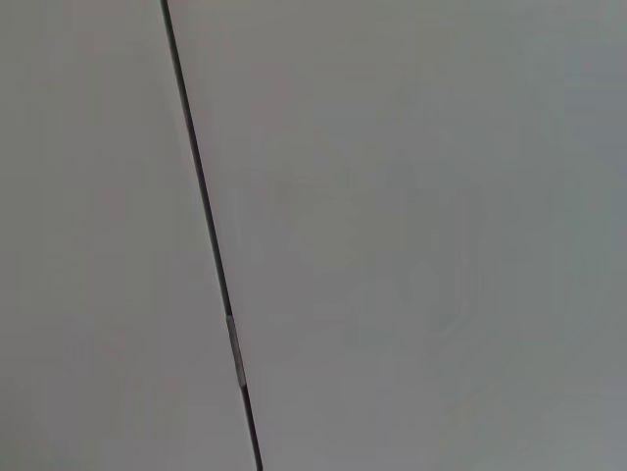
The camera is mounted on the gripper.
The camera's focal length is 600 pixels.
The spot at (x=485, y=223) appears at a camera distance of 0.36 metres.
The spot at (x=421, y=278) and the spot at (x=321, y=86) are 0.13 metres apart.
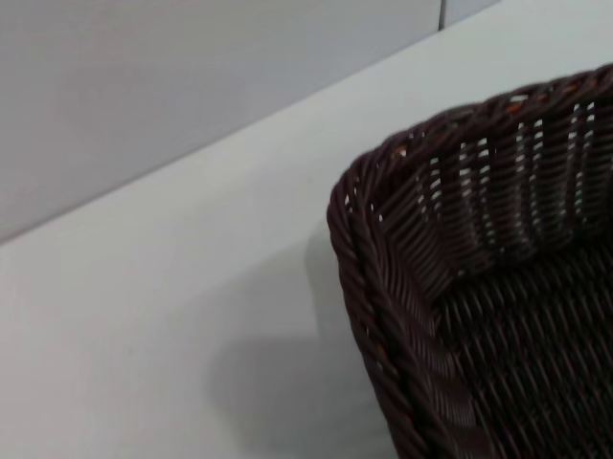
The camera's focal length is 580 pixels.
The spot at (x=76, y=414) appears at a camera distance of 0.35 metres.
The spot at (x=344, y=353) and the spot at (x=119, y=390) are 0.14 metres apart.
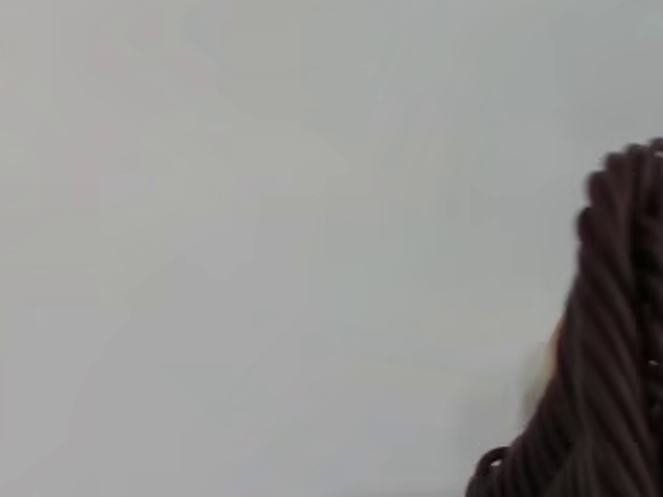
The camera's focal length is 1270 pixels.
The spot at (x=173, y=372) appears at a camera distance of 0.44 metres.
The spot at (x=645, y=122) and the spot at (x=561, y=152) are 0.04 metres apart.
